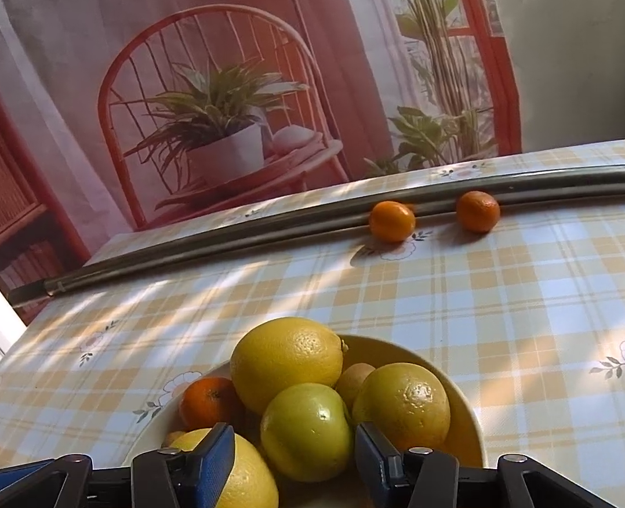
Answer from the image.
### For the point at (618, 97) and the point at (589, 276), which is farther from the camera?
point at (618, 97)

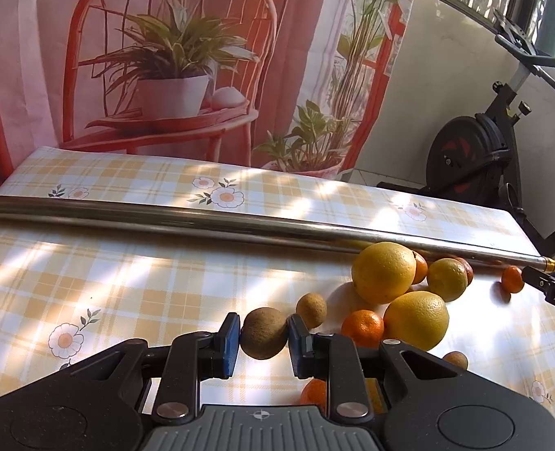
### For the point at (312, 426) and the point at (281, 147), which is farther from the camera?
point at (281, 147)

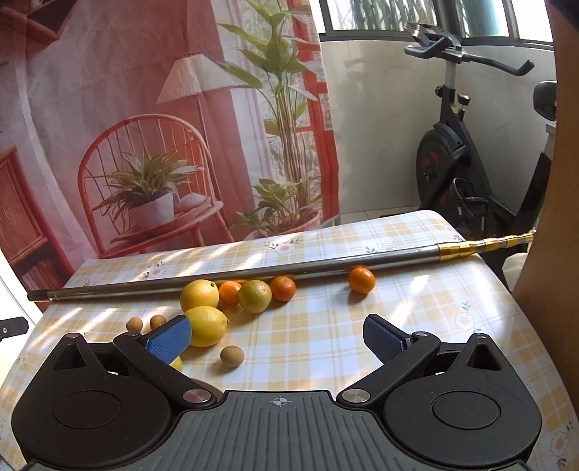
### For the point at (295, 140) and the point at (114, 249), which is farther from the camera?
point at (295, 140)

